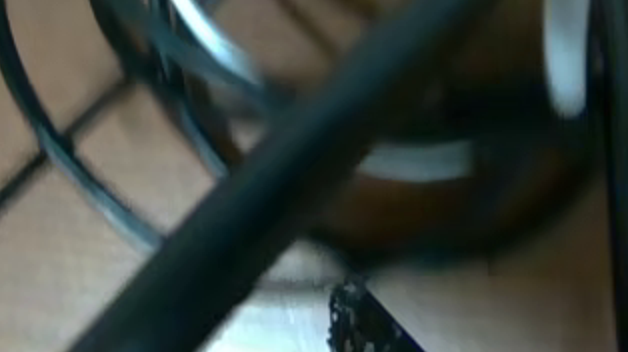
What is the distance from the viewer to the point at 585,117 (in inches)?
5.00

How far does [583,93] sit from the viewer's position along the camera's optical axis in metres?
0.12

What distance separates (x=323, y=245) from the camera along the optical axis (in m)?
0.14

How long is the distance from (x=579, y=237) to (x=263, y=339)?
0.223 ft

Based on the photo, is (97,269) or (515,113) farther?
(97,269)

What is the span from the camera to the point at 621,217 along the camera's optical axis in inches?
5.09

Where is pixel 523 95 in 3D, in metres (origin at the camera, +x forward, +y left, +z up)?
(0.129, -0.039, 0.016)

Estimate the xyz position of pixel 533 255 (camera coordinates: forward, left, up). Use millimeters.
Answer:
(137, -43, -15)

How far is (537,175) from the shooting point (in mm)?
135

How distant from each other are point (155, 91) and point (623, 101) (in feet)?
0.31

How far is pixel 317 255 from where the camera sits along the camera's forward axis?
0.14m

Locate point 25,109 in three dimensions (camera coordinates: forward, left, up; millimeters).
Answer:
(150, 71, 16)

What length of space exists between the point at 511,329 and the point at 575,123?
0.141 feet

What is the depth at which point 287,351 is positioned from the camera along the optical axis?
0.14m

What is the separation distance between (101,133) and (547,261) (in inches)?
3.93

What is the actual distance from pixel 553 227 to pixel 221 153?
0.07 m

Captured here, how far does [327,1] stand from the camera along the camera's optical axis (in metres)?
0.14

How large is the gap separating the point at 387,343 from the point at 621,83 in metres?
0.07

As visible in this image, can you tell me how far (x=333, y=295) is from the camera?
13.8 cm
